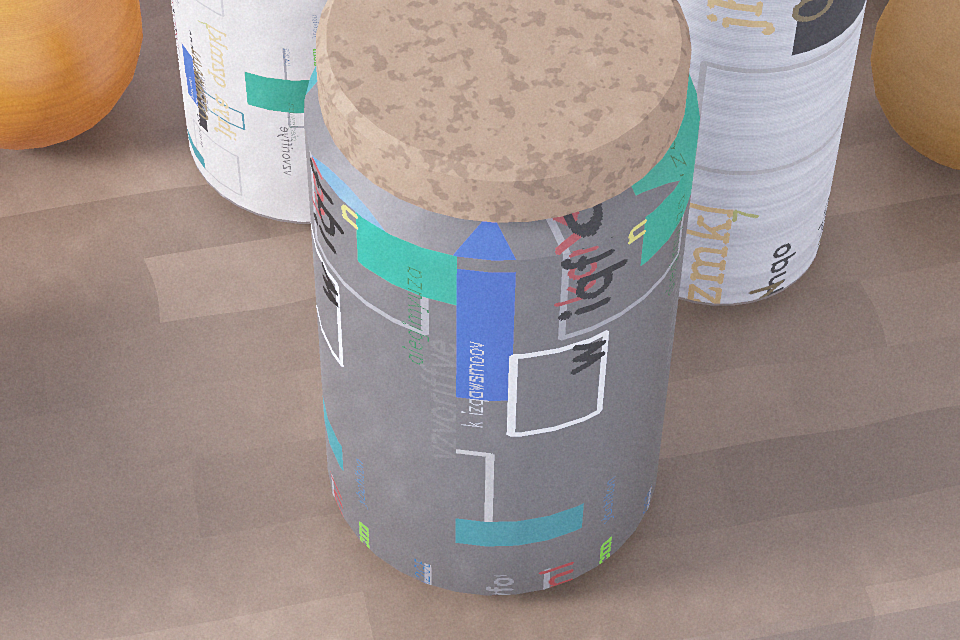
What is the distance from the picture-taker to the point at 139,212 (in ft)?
1.95

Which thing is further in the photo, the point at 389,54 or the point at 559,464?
the point at 559,464

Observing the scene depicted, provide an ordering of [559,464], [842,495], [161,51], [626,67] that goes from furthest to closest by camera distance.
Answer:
[161,51] > [842,495] > [559,464] > [626,67]

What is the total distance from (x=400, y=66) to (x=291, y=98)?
12.5cm

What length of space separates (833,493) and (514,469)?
9.8 centimetres

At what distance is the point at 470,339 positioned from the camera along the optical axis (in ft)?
1.46

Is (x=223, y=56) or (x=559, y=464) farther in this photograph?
(x=223, y=56)

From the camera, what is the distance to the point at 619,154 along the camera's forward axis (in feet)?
1.38

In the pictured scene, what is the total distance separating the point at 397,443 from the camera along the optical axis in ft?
1.58

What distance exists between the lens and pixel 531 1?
1.446ft

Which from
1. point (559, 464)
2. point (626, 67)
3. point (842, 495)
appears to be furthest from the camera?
point (842, 495)

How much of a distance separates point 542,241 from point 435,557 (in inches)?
4.19

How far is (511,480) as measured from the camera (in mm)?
482

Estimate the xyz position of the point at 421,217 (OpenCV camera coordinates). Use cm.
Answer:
(-1.1, -1.9, 42.9)

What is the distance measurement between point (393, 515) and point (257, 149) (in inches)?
4.35

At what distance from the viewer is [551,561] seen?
50.9 centimetres

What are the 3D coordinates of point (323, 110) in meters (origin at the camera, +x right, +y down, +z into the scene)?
(-0.029, -0.039, 0.436)

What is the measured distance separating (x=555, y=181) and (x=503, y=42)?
0.03 m

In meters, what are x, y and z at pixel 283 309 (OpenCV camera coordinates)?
(-0.048, -0.003, 0.574)

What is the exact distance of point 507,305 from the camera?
43.7 centimetres

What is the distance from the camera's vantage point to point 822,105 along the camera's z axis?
1.723 feet
